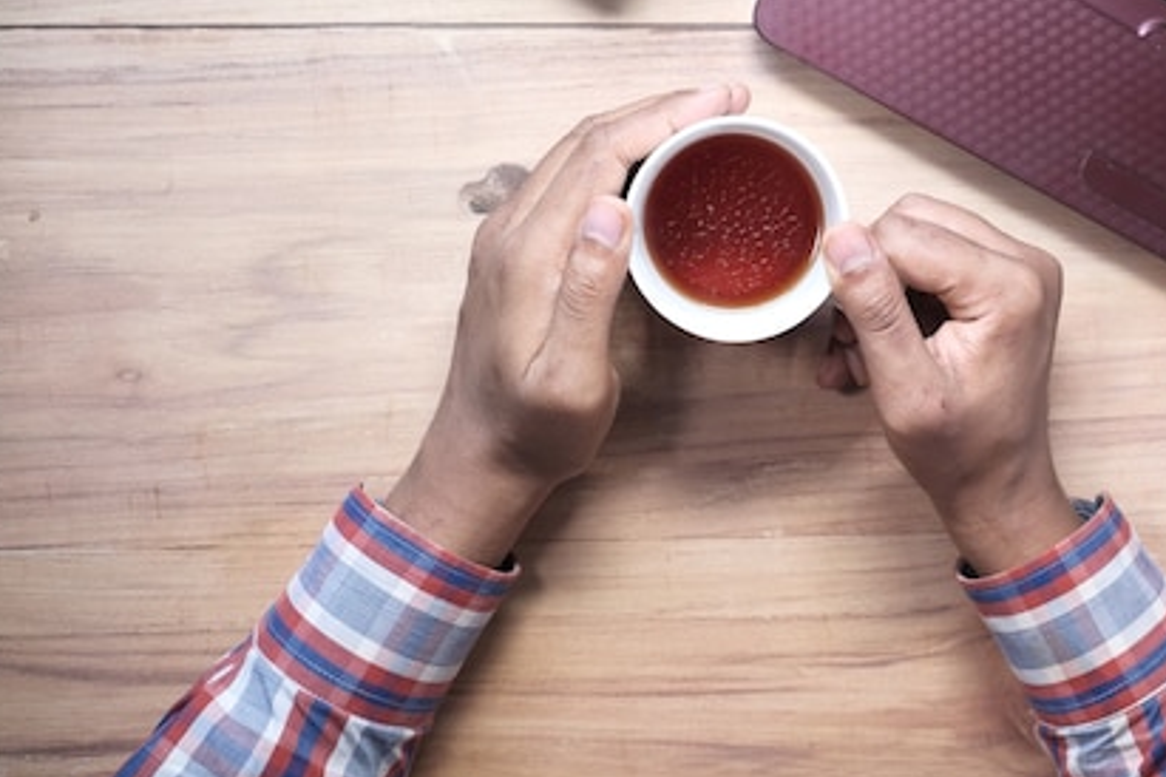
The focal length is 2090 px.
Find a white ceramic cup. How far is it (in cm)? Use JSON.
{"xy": [730, 228], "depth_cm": 79.5}
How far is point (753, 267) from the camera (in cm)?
79.9
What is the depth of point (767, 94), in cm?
85.0
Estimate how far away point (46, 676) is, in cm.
84.0
